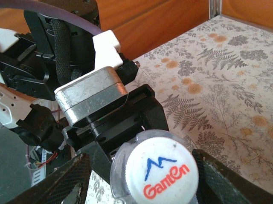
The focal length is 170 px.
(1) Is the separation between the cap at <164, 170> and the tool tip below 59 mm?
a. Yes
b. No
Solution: a. Yes
